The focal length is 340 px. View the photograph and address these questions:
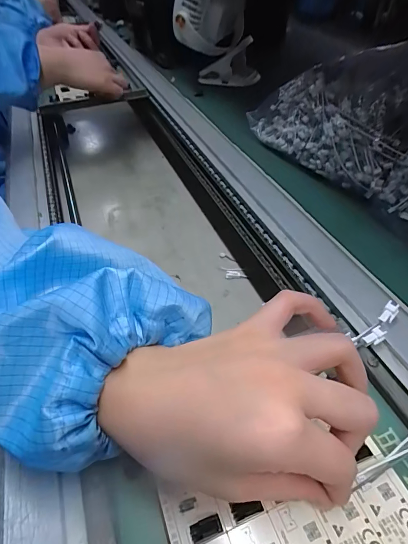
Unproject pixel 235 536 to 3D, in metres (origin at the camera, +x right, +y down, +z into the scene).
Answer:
(0.017, 0.140, 0.179)

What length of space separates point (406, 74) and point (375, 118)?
58 millimetres

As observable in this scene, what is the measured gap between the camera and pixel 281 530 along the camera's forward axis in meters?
0.180

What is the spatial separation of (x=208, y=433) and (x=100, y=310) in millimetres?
74

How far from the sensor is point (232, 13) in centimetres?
58.8

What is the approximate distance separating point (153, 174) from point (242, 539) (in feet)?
1.889

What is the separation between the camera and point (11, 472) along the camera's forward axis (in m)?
0.197

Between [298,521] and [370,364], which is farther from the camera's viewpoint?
[370,364]

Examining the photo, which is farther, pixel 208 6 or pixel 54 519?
pixel 208 6

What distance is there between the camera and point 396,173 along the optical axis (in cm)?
33.8

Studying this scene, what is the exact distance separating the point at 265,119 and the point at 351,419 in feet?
1.409

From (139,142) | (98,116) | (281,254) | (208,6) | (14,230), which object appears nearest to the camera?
(14,230)

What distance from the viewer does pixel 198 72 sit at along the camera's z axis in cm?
69.7

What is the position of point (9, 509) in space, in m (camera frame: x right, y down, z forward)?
(-0.107, 0.130, 0.185)

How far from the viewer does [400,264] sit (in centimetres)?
31.2

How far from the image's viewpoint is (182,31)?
23.15 inches

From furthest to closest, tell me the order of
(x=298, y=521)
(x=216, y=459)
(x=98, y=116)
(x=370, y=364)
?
(x=98, y=116) > (x=370, y=364) > (x=298, y=521) > (x=216, y=459)

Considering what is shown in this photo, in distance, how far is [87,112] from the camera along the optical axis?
88.4cm

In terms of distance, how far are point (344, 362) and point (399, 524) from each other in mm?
92

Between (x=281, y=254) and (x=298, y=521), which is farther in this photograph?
(x=281, y=254)

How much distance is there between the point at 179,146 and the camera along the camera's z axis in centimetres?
56.1

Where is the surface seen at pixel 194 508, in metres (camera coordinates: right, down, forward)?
(-0.005, 0.132, 0.188)
